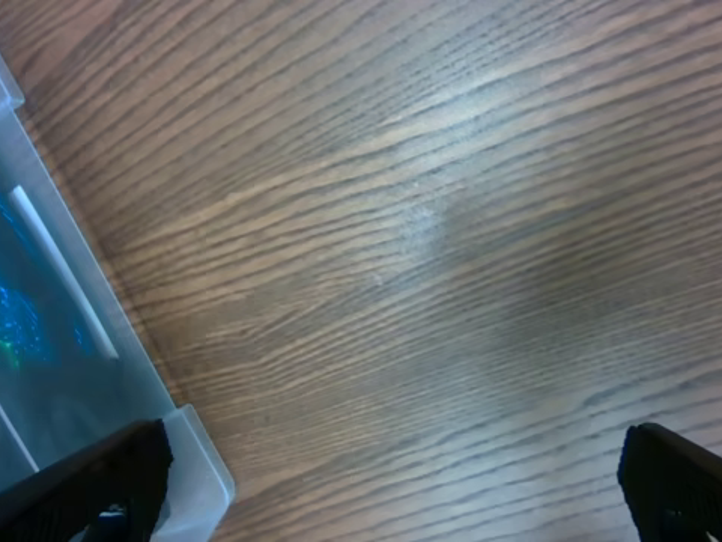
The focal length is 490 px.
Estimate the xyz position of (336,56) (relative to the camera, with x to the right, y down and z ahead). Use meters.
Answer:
(-0.012, -0.105, 0.238)

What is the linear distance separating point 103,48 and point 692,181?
30.6cm

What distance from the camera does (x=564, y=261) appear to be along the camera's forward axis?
0.749 feet

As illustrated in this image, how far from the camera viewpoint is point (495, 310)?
0.243 m

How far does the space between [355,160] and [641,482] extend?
0.195m

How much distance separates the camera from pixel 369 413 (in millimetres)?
277

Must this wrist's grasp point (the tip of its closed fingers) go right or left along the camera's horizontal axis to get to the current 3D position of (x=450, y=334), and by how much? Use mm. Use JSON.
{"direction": "right", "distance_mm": 41}

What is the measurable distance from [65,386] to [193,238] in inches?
4.06

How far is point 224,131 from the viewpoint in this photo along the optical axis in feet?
0.867

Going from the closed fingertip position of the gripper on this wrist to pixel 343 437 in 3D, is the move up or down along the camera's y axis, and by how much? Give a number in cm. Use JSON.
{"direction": "down", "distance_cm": 6.2}

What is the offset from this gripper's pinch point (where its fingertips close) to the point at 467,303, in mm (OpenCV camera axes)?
(48, -18, 152)

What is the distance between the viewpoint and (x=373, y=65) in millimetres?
234

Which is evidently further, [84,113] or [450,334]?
[84,113]

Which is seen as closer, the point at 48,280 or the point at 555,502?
the point at 555,502

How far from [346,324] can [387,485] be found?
3.94 inches

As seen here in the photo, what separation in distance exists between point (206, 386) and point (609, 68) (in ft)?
0.907

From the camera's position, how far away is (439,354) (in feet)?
0.843

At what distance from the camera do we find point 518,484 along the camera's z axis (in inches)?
10.26

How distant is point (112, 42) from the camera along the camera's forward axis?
0.272 m

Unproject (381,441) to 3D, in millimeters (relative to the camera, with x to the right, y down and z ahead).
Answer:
(12, 98, 279)

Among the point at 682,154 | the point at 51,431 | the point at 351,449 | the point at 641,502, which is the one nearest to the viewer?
the point at 641,502

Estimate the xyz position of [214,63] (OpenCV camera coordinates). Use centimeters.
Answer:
(-7.6, -10.7, 25.7)

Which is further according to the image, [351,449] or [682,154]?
[351,449]

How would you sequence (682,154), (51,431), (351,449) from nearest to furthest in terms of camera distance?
(682,154)
(51,431)
(351,449)

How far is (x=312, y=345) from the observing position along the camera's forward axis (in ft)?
0.912

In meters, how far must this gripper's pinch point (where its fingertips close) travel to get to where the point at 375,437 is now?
0.195

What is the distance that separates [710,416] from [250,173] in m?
0.263
